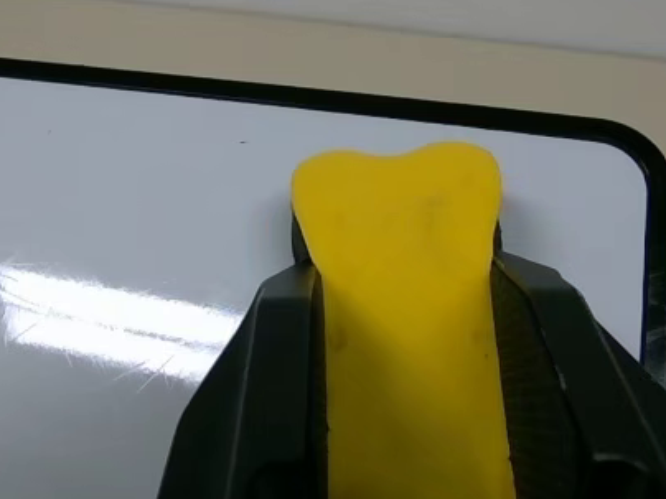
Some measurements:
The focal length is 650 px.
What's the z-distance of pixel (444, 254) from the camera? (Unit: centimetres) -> 9.6 centimetres
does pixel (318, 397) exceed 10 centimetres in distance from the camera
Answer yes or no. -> No
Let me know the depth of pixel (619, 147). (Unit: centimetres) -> 11.9 centimetres
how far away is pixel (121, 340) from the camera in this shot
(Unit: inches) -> 4.4 inches
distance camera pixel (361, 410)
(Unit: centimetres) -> 9.0 centimetres
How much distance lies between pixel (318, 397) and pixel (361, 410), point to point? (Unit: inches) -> 0.7 inches
